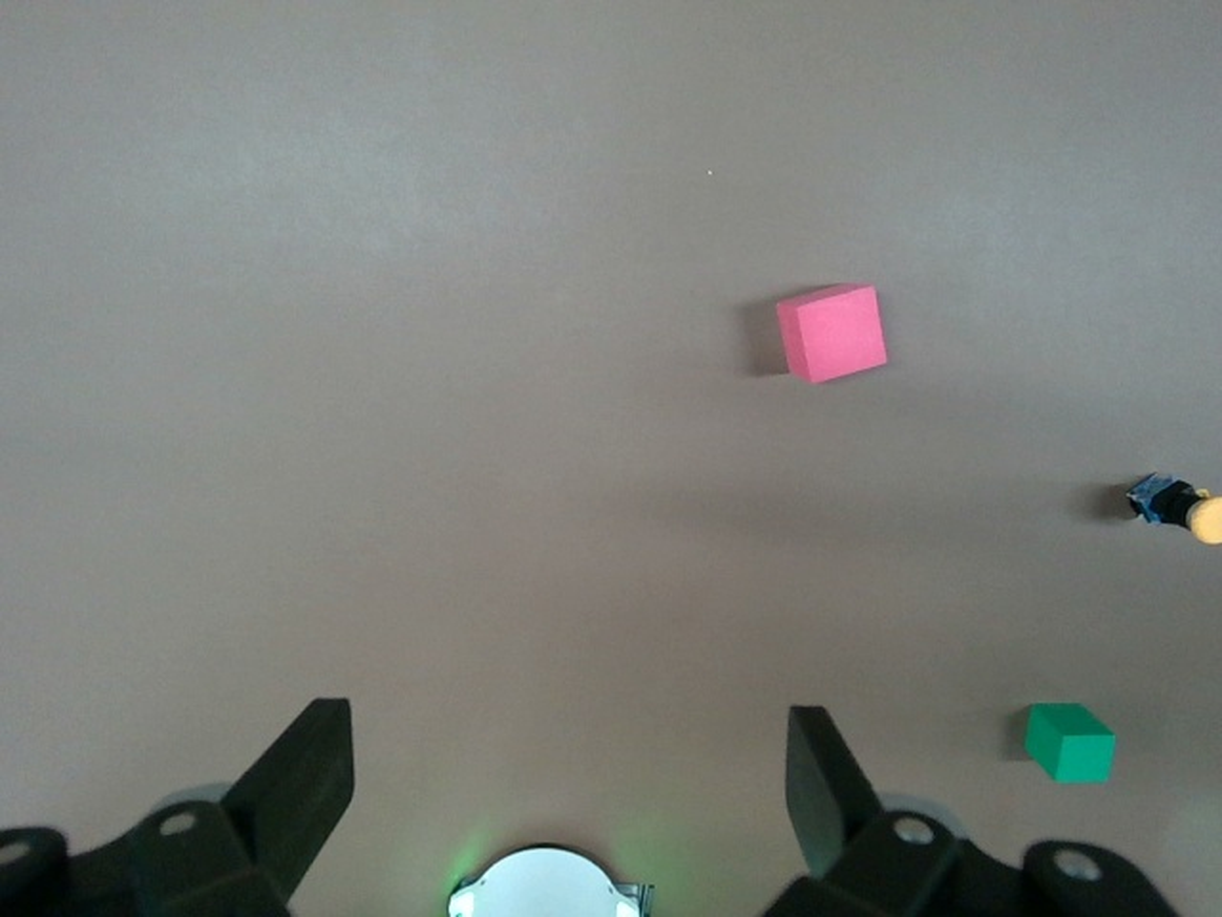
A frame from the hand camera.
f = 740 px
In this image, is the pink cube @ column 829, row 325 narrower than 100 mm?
Yes
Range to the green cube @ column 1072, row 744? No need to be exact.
663 mm
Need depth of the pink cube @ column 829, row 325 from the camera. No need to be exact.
544 mm
